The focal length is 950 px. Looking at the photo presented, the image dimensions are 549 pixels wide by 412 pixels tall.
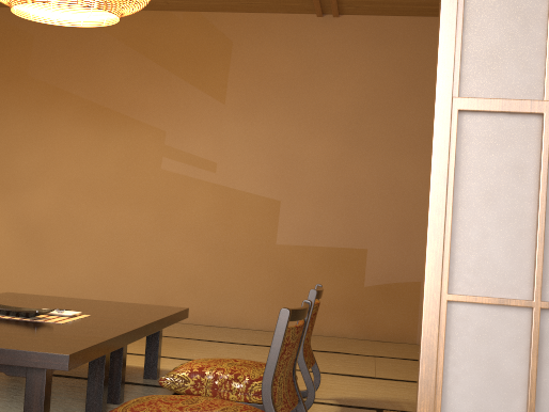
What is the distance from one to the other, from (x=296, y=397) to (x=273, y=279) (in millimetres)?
4130

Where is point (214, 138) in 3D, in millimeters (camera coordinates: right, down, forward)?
(-480, -540, 7527)

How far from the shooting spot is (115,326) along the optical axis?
3.79 m

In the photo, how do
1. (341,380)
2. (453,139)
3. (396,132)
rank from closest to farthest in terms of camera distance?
(453,139), (341,380), (396,132)

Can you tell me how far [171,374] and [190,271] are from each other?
338cm

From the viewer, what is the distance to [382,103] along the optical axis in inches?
291

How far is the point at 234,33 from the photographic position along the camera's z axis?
24.7 ft

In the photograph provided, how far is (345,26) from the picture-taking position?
7451 millimetres

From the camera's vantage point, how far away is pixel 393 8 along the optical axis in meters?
7.16

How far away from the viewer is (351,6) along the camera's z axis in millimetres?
7186

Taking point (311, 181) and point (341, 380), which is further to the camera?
point (311, 181)

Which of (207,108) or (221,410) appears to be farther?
(207,108)

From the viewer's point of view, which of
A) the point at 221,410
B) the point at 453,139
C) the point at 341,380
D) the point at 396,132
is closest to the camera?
the point at 453,139

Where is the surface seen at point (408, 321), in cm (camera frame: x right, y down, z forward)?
(101, 88, 733)

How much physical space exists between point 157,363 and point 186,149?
10.2 ft

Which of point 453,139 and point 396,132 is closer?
point 453,139

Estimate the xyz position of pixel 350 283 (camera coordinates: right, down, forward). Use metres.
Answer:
(0.58, 0.59, 7.38)

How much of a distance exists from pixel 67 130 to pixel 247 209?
1622 millimetres

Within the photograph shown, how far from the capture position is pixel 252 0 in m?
7.12

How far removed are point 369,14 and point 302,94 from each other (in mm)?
793

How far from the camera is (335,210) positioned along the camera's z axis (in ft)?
24.3

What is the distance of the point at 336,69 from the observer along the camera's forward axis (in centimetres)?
745

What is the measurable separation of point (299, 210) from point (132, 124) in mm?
1516
